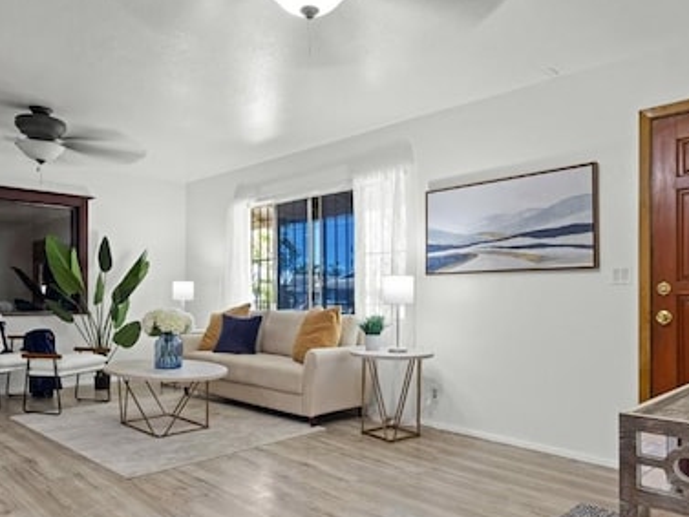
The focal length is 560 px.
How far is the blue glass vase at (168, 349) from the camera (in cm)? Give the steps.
Edge pixels: (168, 332), (168, 370)
Real size ≈ 29.2 cm
Apparent size = 370 − 332 = 38 px
Depth = focal length × real size ÷ apparent size = 560 × 29.2 ÷ 38 = 430.3 cm
